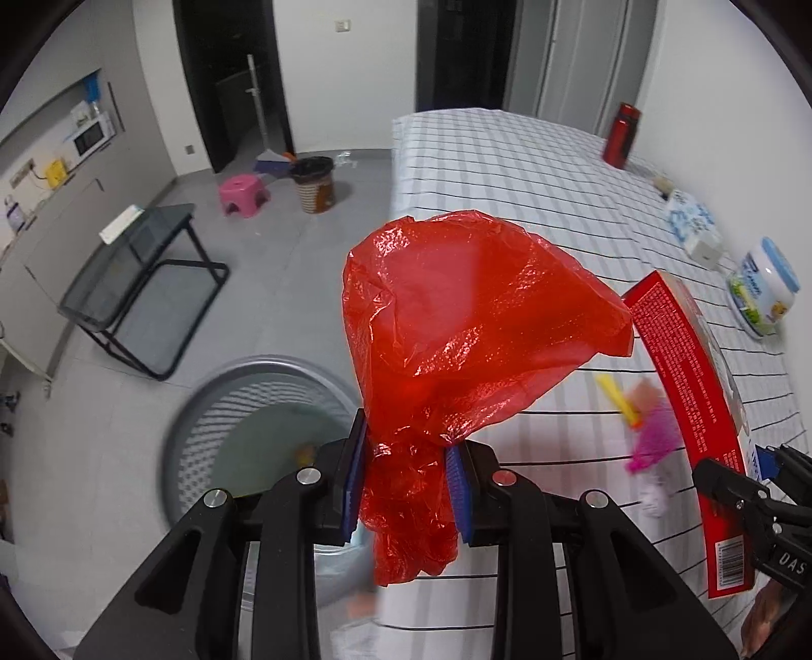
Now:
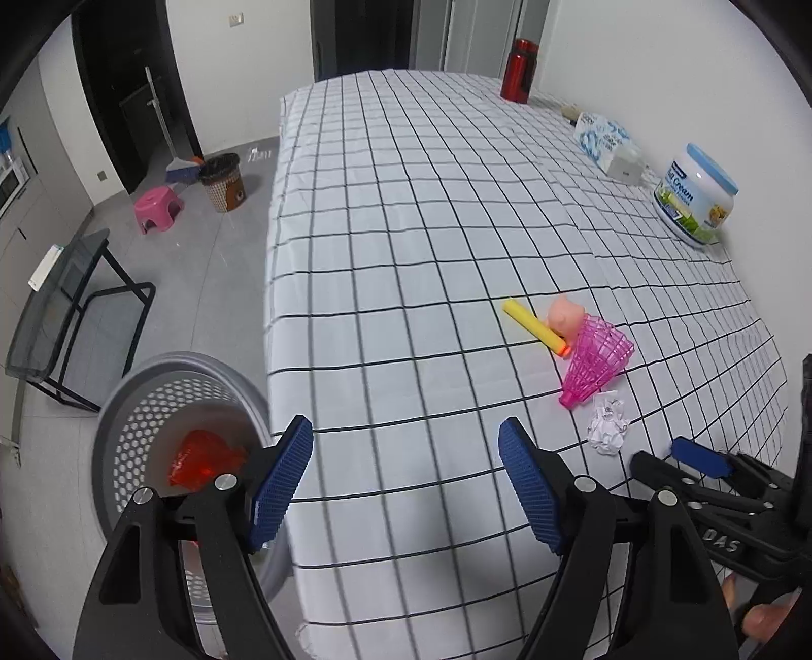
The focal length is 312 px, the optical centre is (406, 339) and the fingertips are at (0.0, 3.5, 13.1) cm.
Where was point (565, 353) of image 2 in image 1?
[637, 426]
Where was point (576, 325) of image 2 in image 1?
[650, 403]
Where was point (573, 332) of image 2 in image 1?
[646, 409]
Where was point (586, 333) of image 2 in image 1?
[657, 411]
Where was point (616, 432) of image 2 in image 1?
[664, 499]
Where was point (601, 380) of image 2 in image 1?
[661, 454]
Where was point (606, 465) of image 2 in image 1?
[650, 524]
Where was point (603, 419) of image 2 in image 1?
[656, 486]
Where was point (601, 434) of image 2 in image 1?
[652, 498]
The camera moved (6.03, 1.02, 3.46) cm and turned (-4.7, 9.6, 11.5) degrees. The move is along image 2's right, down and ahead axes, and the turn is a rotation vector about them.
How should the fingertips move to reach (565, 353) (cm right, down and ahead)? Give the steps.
Match in image 1: (637, 426)
Lens distortion: too large to triangulate
Estimated depth ≈ 24.1 cm
Right of the camera ≈ 13.5 cm
Down from the camera ≈ 1.1 cm
From the fingertips = (right, down, depth) − fingertips = (13.5, 1.1, 24.1) − (0.0, 3.5, 13.1) = (13.5, -2.4, 11.0) cm
If I closed now, would that point be between the fingertips? no
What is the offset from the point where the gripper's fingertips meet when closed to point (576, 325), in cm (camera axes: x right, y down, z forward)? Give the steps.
Match in image 1: (650, 403)
Lens distortion: too large to triangulate
Estimated depth ≈ 21.8 cm
Right of the camera ≈ 13.3 cm
Down from the camera ≈ -1.1 cm
From the fingertips = (right, down, depth) − fingertips = (13.3, -1.1, 21.8) − (0.0, 3.5, 13.1) = (13.3, -4.6, 8.7) cm
If I closed now, would that point be between the fingertips? no
